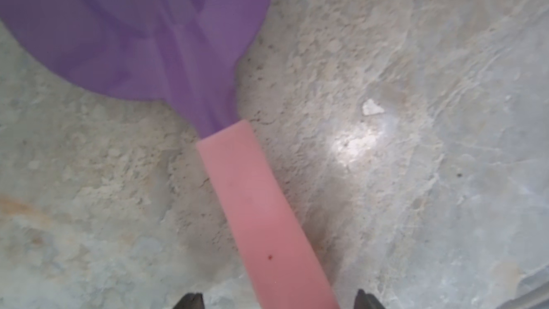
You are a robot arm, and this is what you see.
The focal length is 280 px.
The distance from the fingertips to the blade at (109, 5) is 102 mm.
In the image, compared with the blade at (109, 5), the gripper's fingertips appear lower.
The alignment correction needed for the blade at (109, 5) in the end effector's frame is 48 mm left and 86 mm up.
